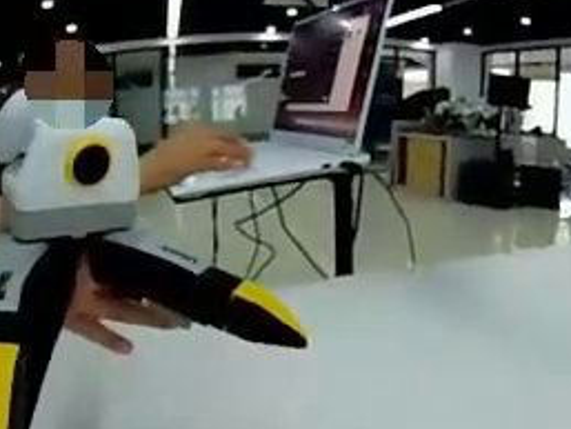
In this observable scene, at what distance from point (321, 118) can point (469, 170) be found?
4.63 metres

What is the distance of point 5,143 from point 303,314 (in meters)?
0.37

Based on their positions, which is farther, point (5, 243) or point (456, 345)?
point (456, 345)

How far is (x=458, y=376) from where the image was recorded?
35.6 centimetres

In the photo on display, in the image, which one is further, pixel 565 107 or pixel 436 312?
pixel 565 107

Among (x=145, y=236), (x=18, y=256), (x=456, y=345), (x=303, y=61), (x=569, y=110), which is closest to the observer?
(x=18, y=256)

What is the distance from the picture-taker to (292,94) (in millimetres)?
853

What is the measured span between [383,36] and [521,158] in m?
4.97

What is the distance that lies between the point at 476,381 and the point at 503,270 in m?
0.32

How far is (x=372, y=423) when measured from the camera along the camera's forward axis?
305mm

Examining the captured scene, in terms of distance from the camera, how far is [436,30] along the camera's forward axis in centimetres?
589.5

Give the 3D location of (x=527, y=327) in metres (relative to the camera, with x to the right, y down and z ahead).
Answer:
(0.252, 0.111, 0.435)

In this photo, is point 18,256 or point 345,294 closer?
point 18,256

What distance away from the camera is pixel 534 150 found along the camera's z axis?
485.0cm

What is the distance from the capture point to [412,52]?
19.744ft

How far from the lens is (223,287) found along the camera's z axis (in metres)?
0.25

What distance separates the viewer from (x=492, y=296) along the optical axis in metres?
0.53

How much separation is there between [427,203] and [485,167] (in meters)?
0.77

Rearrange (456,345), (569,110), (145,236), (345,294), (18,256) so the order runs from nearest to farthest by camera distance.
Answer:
(18,256), (145,236), (456,345), (345,294), (569,110)

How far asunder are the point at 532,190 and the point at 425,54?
244.4 centimetres

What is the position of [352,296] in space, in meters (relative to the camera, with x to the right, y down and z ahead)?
(0.079, 0.097, 0.548)

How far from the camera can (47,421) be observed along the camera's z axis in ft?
1.08

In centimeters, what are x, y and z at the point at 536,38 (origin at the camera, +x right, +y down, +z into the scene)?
(317.3, -253.3, 538.2)
